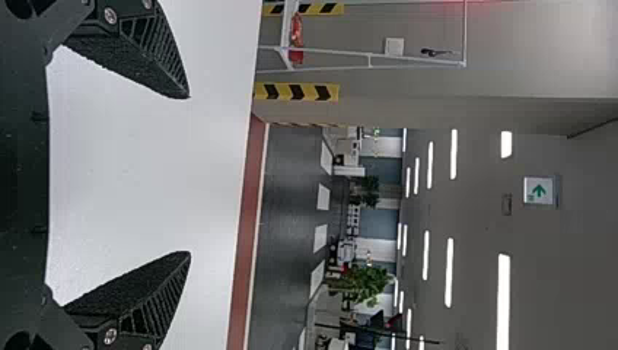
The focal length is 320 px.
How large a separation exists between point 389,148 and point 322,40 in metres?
9.603

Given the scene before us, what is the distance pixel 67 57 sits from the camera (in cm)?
25.1

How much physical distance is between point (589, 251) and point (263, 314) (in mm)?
3019

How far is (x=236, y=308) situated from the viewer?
2754 mm

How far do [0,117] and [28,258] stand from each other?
0.045 metres

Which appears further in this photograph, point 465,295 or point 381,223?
point 381,223

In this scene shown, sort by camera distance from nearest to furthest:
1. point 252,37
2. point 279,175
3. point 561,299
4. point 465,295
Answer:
point 252,37 → point 561,299 → point 279,175 → point 465,295

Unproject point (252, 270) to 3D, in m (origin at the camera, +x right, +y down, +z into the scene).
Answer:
(-0.594, 0.946, 3.086)

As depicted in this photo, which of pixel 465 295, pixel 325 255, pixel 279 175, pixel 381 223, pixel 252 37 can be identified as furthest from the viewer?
pixel 381 223

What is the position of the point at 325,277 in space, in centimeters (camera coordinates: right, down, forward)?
(32.5, 282.4, 857.4)

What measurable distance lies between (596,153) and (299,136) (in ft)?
11.165

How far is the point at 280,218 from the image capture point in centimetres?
398.9

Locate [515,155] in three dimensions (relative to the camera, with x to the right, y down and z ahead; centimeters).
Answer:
(235.1, -21.4, 366.6)

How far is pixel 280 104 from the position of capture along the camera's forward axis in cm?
249.7

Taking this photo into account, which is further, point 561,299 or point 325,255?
point 325,255

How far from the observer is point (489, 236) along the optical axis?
4325mm

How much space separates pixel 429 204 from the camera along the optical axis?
882.0 cm

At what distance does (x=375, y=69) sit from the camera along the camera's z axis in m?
2.199

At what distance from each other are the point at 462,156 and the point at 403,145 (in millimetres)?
5343

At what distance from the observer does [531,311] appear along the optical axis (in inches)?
120.78

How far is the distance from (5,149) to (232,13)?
20.05 inches

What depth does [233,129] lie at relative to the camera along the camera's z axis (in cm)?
56.6

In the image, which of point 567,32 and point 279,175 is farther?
point 279,175
